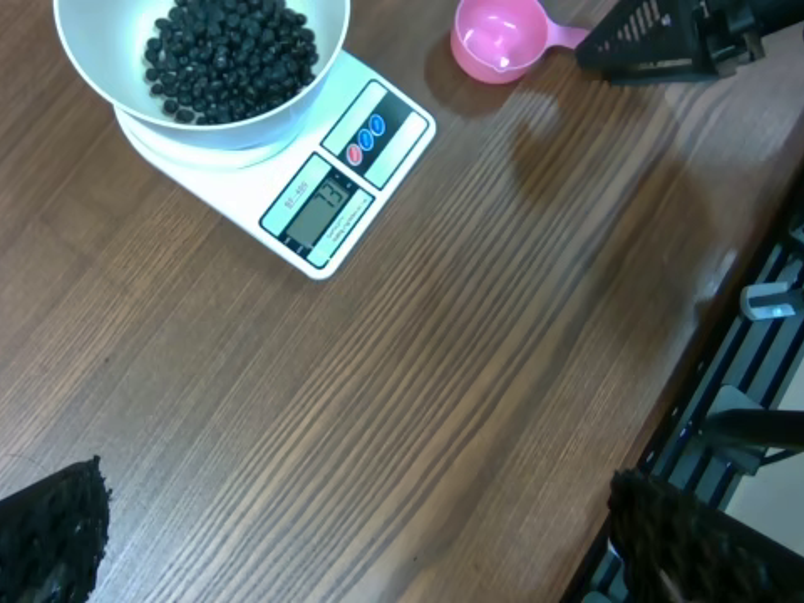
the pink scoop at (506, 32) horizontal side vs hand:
Right
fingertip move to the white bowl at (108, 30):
Left by 166 millimetres, up by 77 millimetres and forward by 309 millimetres
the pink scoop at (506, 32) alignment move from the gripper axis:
Right by 105 millimetres and up by 76 millimetres
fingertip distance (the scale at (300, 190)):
309 millimetres
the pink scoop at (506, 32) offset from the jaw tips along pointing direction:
402 millimetres
